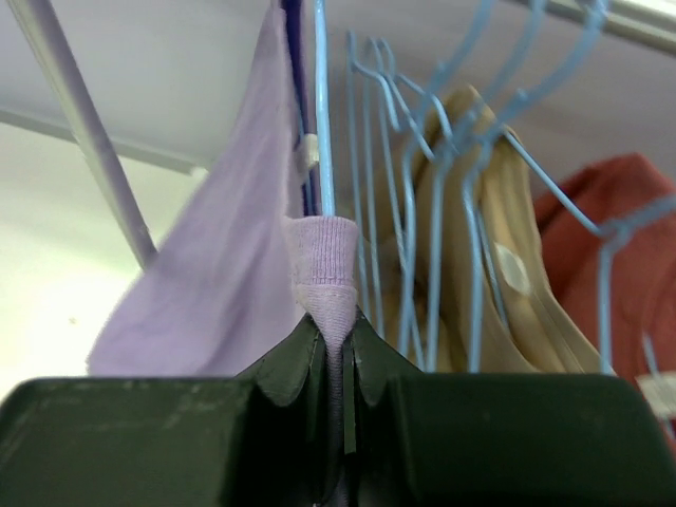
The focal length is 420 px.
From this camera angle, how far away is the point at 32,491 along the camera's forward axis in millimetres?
28

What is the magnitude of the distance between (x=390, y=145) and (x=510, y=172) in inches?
9.36

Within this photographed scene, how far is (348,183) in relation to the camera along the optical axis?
61.7 centimetres

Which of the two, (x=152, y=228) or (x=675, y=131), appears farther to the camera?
(x=152, y=228)

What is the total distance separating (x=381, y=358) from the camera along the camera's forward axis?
0.294ft

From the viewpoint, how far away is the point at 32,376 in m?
0.47

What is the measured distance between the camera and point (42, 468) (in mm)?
29

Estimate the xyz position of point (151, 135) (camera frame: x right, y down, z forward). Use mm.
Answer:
(-279, -177, 632)

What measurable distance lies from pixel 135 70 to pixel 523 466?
0.62m

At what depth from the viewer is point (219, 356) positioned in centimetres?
39.5

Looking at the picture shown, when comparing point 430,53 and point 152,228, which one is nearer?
point 430,53

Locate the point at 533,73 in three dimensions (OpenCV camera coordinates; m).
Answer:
(0.202, -0.181, 0.417)

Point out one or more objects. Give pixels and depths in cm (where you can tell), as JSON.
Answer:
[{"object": "light-blue wire hanger", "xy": [320, 116]}, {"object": "tan shirt", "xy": [496, 243], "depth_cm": 30.4}]

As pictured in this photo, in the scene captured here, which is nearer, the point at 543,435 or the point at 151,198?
the point at 543,435

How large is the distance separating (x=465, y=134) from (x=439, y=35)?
145 millimetres

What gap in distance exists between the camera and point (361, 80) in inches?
18.17

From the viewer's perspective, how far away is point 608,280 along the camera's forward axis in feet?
1.14

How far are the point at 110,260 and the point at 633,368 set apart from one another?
22.96 inches
